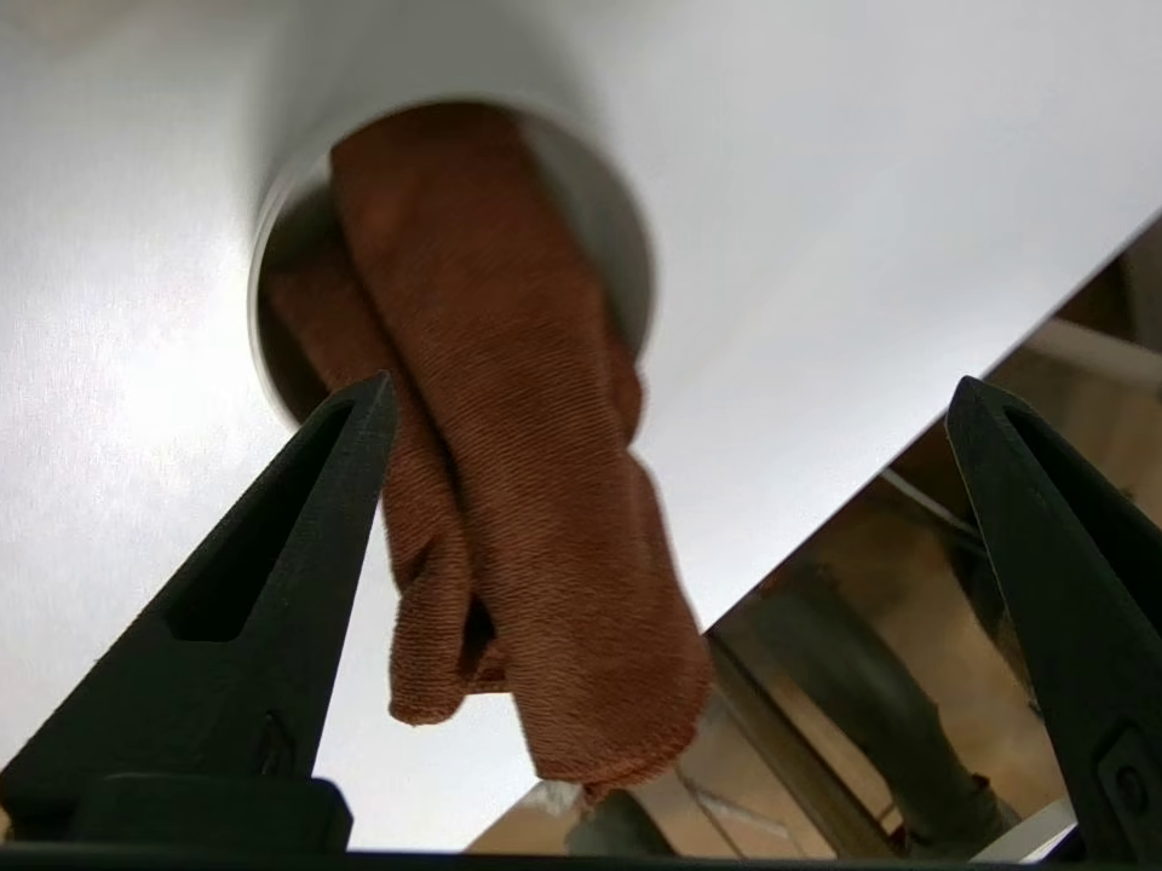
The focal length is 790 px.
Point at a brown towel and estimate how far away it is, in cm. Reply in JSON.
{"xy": [544, 615], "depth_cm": 19.4}
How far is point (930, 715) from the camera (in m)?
1.360
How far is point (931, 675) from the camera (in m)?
2.247
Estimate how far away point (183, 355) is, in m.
0.246
